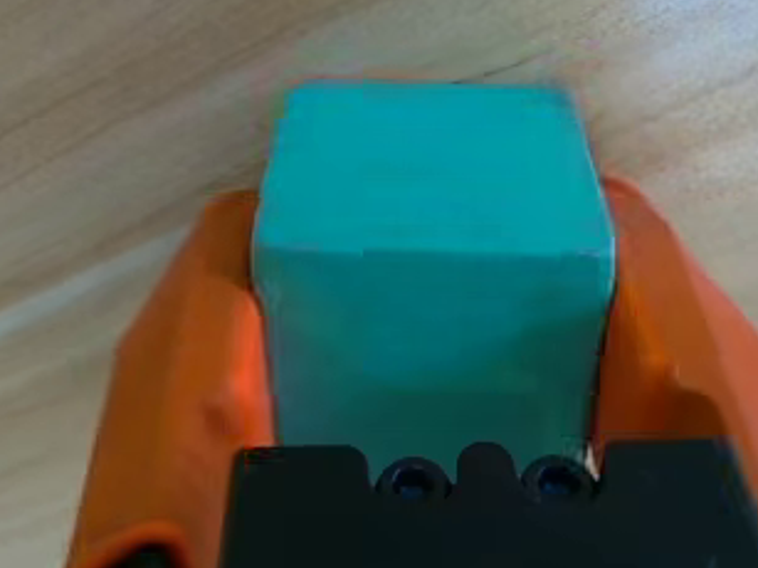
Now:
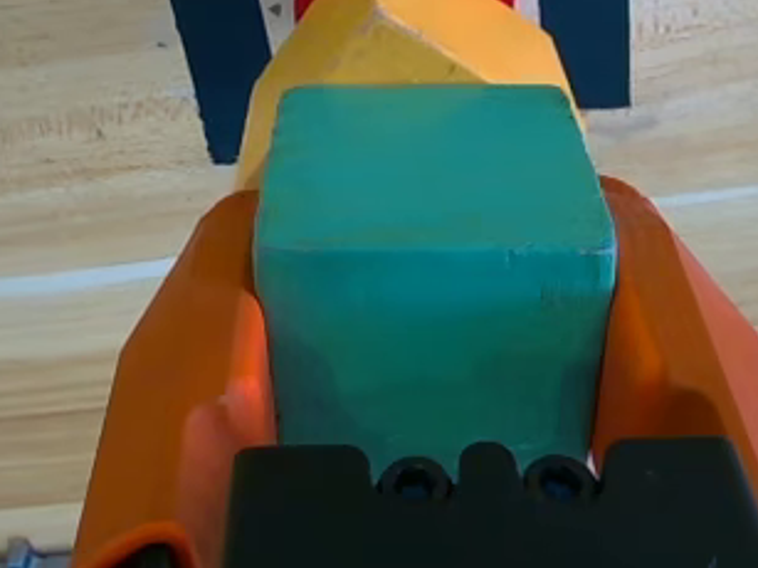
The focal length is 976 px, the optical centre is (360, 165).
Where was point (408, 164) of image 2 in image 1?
moved
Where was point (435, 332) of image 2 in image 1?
moved
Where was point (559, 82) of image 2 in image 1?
moved
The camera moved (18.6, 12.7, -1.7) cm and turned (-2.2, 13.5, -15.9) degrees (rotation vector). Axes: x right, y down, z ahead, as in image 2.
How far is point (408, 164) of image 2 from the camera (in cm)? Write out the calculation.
Same point in image 1: it moved, so can't triangulate
Depth ≈ 12.0 cm
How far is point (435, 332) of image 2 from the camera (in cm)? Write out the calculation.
Same point in image 1: it moved, so can't triangulate
Depth ≈ 11.3 cm
